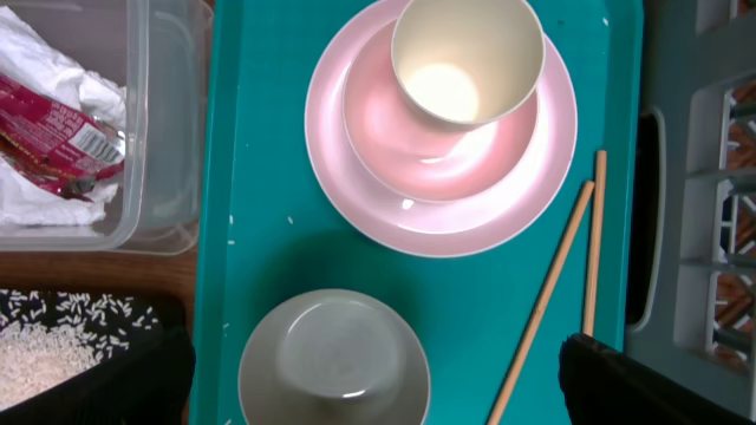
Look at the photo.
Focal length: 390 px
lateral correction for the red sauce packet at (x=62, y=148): Left.
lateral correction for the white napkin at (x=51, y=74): Left.
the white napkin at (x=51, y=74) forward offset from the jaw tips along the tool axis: 19.2 cm.
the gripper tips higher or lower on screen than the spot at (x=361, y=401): Higher.
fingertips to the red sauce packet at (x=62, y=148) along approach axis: 16.5 cm.
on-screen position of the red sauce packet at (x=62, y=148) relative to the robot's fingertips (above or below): Above.
